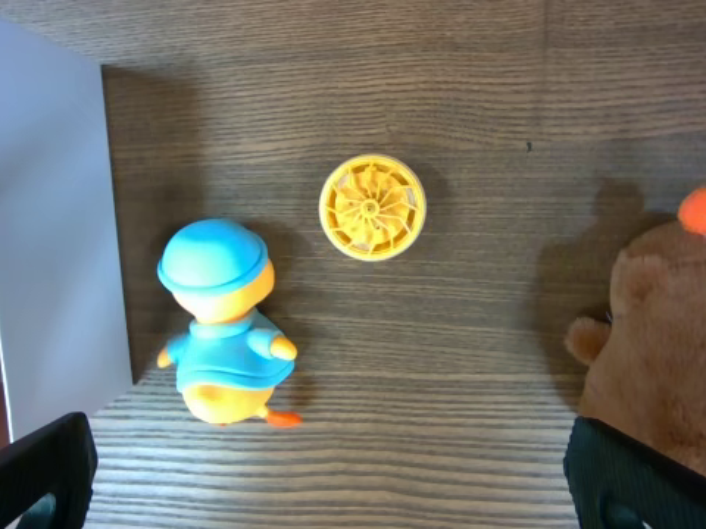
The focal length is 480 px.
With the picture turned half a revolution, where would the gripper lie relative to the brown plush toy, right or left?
Right.
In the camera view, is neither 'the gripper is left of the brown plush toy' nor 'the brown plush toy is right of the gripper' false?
Yes.
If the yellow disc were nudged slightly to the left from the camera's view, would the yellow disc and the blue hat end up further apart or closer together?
Closer together.
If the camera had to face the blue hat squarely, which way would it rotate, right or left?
Left.
